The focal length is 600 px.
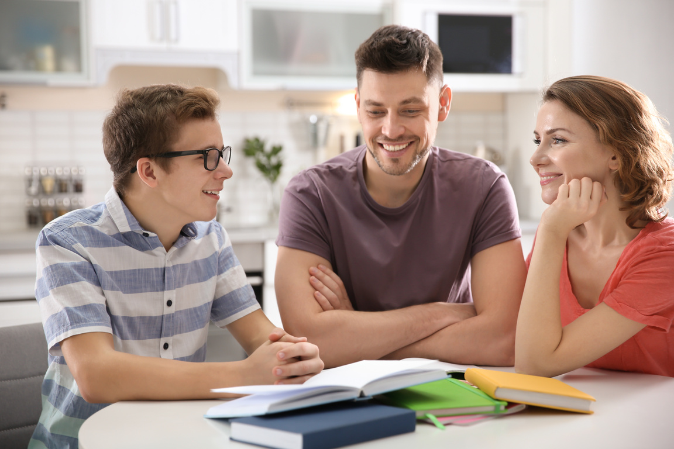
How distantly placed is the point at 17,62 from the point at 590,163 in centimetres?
270

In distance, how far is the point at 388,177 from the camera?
1557mm

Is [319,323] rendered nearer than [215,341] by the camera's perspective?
Yes

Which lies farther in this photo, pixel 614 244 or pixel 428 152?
pixel 428 152

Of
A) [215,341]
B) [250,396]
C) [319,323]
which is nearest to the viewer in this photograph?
[250,396]

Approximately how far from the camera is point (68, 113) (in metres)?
3.17

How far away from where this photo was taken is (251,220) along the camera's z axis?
3.44m

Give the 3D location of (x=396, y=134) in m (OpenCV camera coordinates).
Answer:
(0.15, -0.22, 1.49)

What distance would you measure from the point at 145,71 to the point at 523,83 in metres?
2.08

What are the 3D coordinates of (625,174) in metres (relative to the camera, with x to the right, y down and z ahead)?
(0.59, -0.10, 1.24)

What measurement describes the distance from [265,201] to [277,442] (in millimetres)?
2737

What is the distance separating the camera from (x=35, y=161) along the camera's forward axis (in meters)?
3.14

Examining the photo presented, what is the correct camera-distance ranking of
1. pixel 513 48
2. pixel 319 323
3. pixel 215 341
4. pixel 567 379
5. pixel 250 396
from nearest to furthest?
1. pixel 250 396
2. pixel 567 379
3. pixel 319 323
4. pixel 215 341
5. pixel 513 48

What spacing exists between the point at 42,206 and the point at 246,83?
4.03ft

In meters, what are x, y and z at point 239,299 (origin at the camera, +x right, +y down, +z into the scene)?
(-0.22, 0.17, 1.36)

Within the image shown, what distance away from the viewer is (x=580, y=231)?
1.37 metres

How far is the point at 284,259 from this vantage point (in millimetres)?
1463

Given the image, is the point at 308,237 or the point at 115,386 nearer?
the point at 115,386

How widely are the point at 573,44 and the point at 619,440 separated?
9.00 feet

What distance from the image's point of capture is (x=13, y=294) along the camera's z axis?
2.63 meters

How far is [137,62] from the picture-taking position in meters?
2.95

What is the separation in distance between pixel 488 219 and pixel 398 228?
22 centimetres

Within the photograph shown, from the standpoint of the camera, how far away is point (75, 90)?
125 inches
